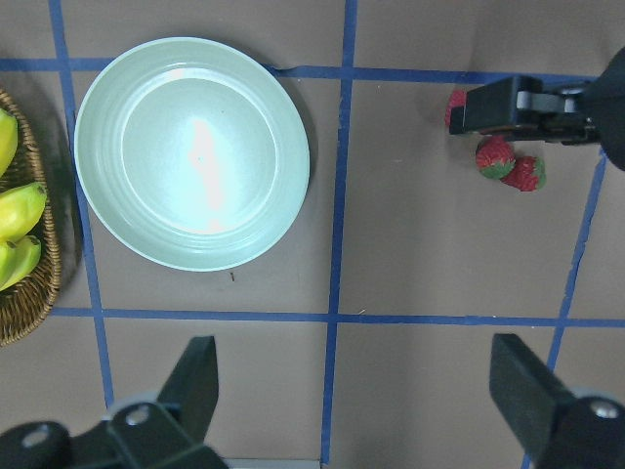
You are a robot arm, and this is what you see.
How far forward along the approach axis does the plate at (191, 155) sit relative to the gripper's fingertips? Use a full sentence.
The fingertips would draw level with the plate after a forward move of 25.6cm.
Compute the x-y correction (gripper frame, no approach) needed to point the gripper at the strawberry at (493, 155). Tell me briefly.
Go 13.0cm to the right and 5.5cm up.
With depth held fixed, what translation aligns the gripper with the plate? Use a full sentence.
For the TCP to aim directly at the plate, the required in-plane correction is 13.0cm to the left and 5.5cm up.
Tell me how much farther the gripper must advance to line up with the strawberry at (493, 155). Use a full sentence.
For the fingertips to be even with the strawberry at (493, 155), the arm must advance 24.7cm.
